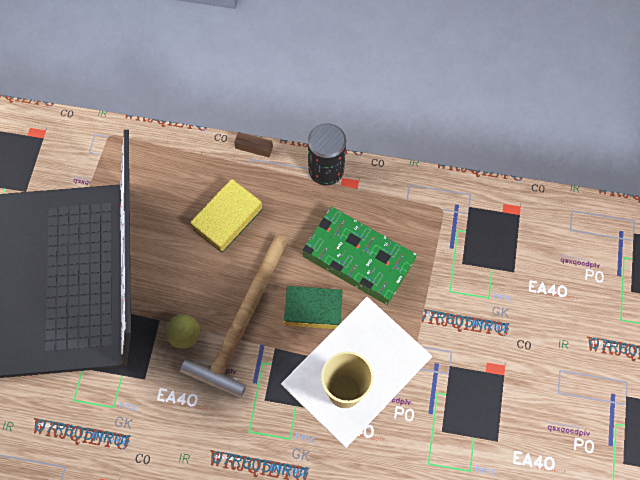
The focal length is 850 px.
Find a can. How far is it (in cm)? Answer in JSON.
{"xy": [326, 154], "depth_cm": 143.8}
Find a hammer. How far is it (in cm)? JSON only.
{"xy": [237, 329], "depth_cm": 142.7}
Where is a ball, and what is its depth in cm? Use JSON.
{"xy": [182, 331], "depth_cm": 139.4}
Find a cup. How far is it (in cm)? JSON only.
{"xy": [347, 378], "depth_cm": 115.1}
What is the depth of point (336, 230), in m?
1.48
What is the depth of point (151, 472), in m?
1.37
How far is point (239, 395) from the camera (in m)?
1.39
